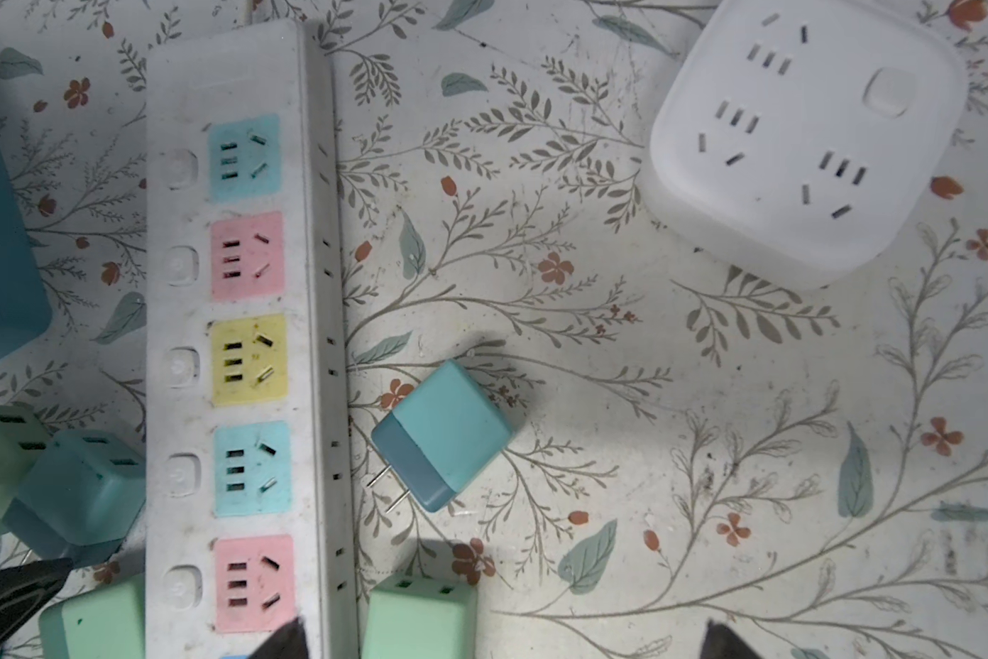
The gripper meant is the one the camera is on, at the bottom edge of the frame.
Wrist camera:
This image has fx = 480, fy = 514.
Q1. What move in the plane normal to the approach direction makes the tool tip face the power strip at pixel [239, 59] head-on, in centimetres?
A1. left 12 centimeters / up 11 centimeters

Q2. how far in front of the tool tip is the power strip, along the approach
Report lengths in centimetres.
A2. 19 centimeters

